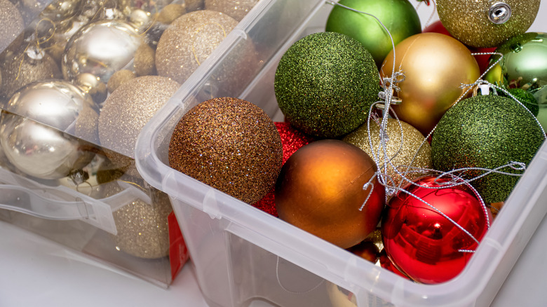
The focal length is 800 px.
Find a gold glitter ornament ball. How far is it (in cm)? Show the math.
Location: (228, 148)
Edge pixels: (177, 124), (278, 170)
Size in the image = sqrt((278 - 177)^2 + (170 - 124)^2) = 111 px
Physical size ≈ 6.1 cm
Depth = focal length * physical size / size in the image = 800 * 6.1 / 111 = 44.0 cm
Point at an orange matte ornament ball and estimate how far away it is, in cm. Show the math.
Location: (331, 193)
Edge pixels: (287, 160), (376, 225)
Size in the image = sqrt((376 - 287)^2 + (225 - 160)^2) = 110 px
Physical size ≈ 5.9 cm
Depth = focal length * physical size / size in the image = 800 * 5.9 / 110 = 42.9 cm
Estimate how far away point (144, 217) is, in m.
0.483
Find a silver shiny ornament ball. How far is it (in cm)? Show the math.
Location: (50, 103)
Edge pixels: (9, 101), (93, 105)
Size in the image = sqrt((93 - 9)^2 + (105 - 101)^2) = 84 px
Physical size ≈ 5.1 cm
Depth = focal length * physical size / size in the image = 800 * 5.1 / 84 = 48.6 cm
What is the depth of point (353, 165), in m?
0.430
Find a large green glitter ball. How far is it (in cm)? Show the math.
Location: (486, 141)
Edge pixels: (431, 144), (543, 139)
Size in the image = sqrt((543 - 431)^2 + (144 - 139)^2) = 112 px
Physical size ≈ 6.4 cm
Depth = focal length * physical size / size in the image = 800 * 6.4 / 112 = 45.7 cm
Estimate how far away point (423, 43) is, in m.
0.499
